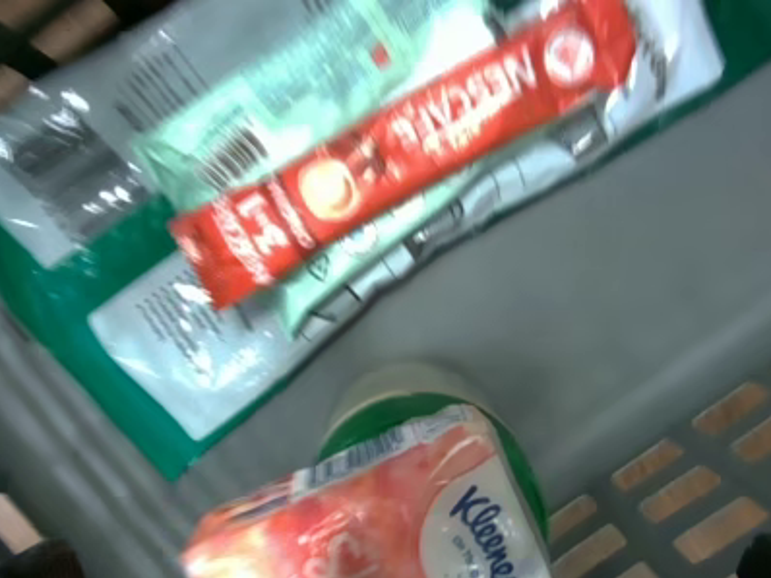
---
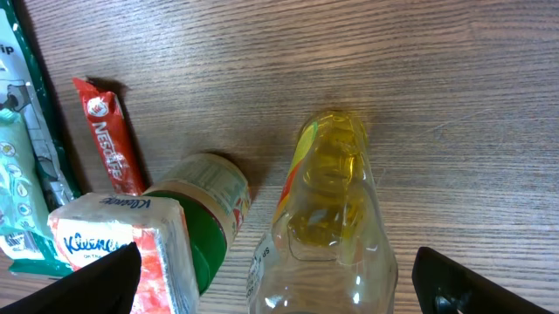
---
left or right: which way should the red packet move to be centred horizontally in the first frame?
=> left
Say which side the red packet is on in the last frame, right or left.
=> left
